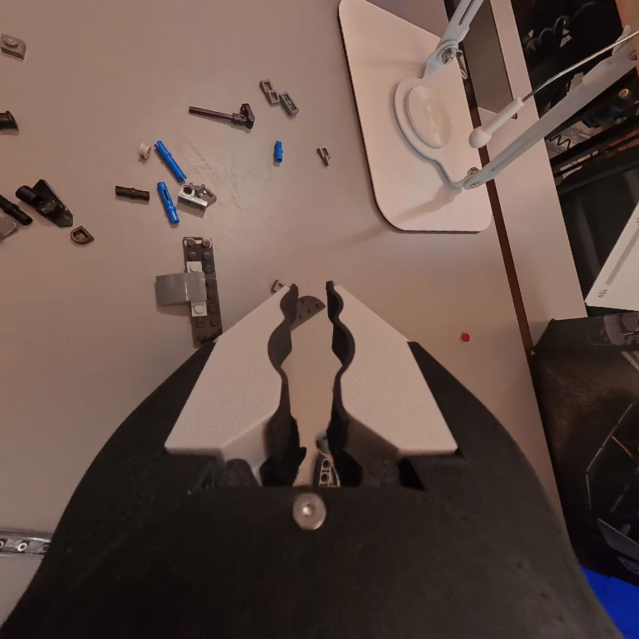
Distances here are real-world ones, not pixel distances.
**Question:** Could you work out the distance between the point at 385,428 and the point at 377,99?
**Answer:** 30.0 cm

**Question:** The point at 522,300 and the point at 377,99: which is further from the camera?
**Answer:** Probably the point at 522,300.

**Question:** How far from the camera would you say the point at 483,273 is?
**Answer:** Estimated at 30.8 cm.

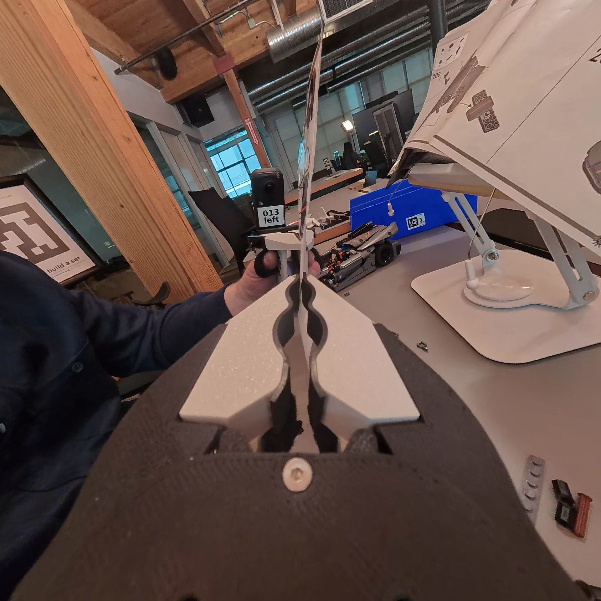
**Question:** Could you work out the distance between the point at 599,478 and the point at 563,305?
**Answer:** 18.0 cm

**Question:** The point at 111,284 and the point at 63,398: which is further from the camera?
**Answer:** Probably the point at 111,284.

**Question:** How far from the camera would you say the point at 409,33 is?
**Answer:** Estimated at 494.8 cm.

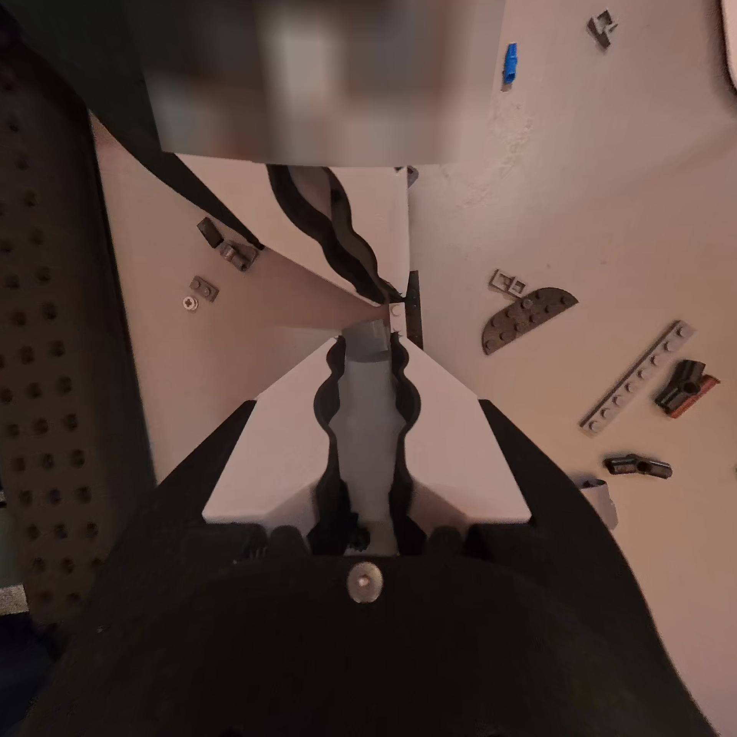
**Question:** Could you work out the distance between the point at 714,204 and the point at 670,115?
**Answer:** 4.5 cm

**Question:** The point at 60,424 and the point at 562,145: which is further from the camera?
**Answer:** Probably the point at 60,424.

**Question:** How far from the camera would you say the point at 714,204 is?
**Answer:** Estimated at 13.8 cm.

